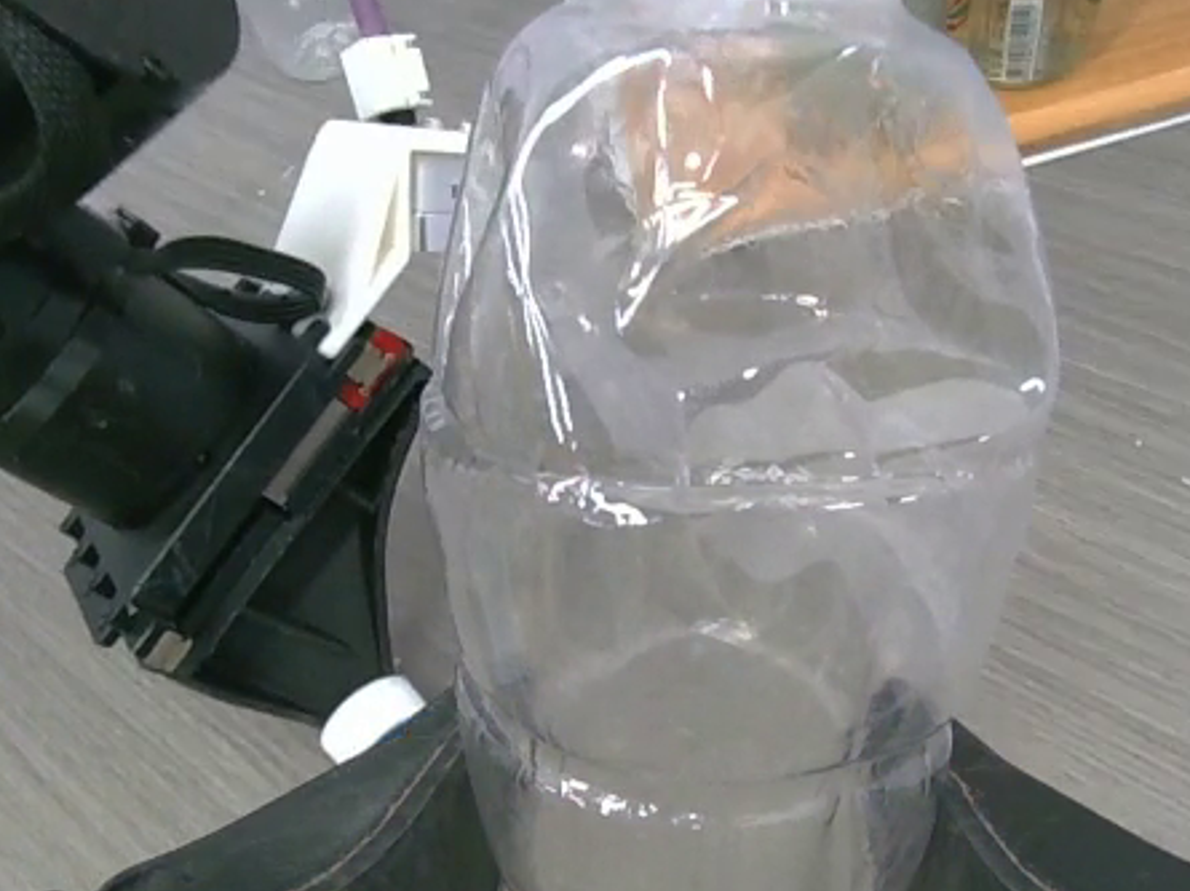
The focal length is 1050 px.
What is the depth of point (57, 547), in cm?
38.8
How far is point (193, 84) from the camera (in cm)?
17.5
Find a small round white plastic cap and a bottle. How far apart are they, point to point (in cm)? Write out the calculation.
Small round white plastic cap: at (394, 694), depth ≈ 30.1 cm
Bottle: at (739, 405), depth ≈ 9.3 cm
Gap in the image plane ≈ 10.7 cm
Depth gap = 30.1 − 9.3 = 20.8 cm
Distance = √(gap in the image plane² + depth gap²) = √(10.7² + 20.8²) = 23.4 cm
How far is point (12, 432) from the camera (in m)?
0.210
